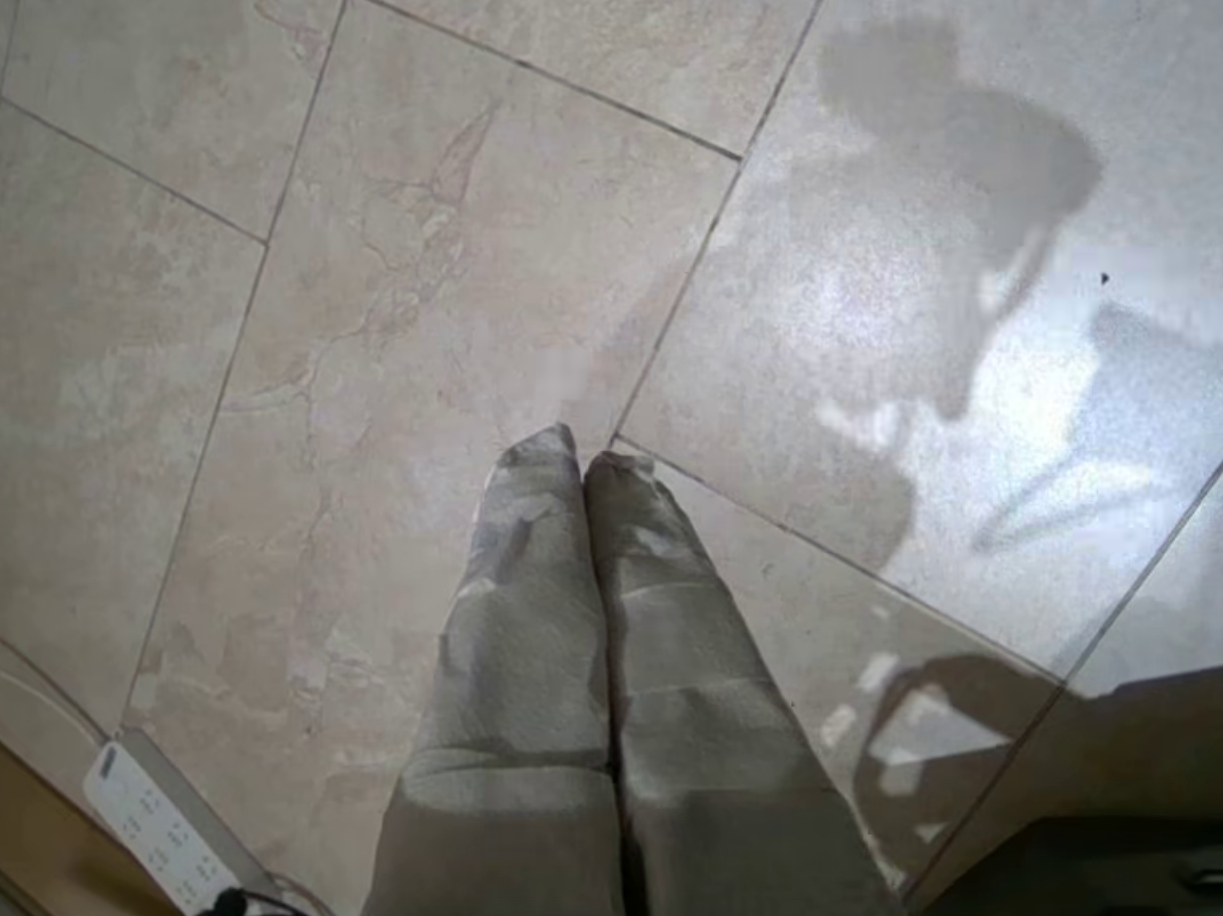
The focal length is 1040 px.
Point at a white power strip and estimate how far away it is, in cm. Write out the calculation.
Position in the image: (125, 796)
Edge pixels: (96, 762), (213, 900)
Apparent span = sqrt((213 - 96)**2 + (900 - 762)**2) = 181 px
Real span ~ 18.6 cm
Distance from the camera = focal length * real span / apparent span = 1040 * 18.6 / 181 = 106.9 cm
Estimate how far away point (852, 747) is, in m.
0.723
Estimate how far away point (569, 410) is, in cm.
77.6
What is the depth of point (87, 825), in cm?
112.7
